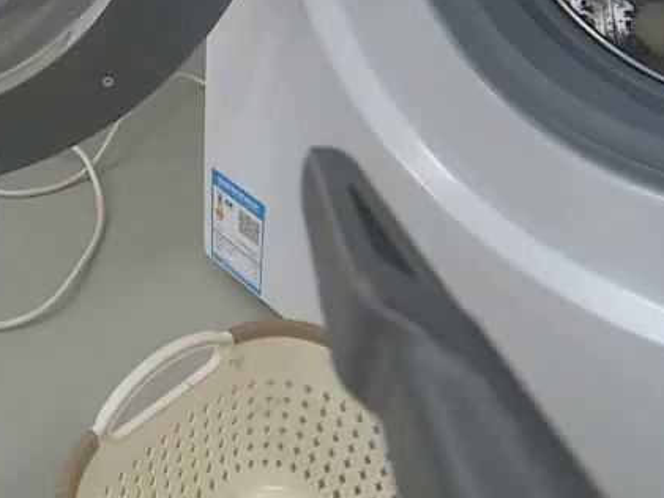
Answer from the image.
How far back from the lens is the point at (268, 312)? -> About 770 mm.
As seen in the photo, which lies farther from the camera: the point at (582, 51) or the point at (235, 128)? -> The point at (235, 128).
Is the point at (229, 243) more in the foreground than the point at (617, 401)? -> No.
